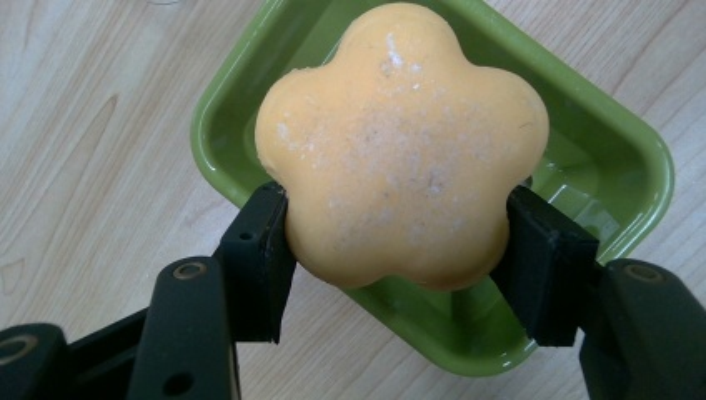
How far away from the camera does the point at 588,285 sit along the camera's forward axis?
0.071 metres

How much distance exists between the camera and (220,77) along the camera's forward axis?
0.111m

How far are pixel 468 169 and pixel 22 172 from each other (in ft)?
0.659

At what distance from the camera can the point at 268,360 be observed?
0.519 ft

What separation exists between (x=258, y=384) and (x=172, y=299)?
0.119 m

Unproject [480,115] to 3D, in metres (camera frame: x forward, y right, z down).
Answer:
(0.074, 0.026, -0.017)

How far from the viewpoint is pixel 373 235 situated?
77mm

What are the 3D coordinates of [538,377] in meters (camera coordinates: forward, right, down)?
(0.143, 0.074, 0.071)

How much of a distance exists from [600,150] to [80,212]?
209 millimetres

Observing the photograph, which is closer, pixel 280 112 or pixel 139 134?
pixel 280 112

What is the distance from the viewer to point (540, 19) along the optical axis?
0.134 m

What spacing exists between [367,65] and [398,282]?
75 mm

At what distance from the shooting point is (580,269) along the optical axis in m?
0.070

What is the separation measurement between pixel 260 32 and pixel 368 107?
5.6 centimetres

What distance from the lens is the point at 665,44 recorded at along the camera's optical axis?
126 mm

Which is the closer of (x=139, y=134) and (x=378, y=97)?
(x=378, y=97)

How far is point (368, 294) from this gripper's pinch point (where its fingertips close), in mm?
28

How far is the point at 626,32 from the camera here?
128mm

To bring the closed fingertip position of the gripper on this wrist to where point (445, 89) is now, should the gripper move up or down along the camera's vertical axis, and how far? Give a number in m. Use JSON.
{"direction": "up", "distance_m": 0.025}

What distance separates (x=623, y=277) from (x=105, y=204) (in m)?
0.189

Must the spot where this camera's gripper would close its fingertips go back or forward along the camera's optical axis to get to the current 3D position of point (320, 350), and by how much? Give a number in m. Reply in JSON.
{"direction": "forward", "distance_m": 0.042}

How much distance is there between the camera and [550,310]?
0.073 meters

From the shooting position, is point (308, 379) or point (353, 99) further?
point (308, 379)

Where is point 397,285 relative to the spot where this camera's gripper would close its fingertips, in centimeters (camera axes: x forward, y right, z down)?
(1.1, 0.5, 2.7)

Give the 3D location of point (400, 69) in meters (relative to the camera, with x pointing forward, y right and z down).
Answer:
(0.074, 0.010, -0.027)
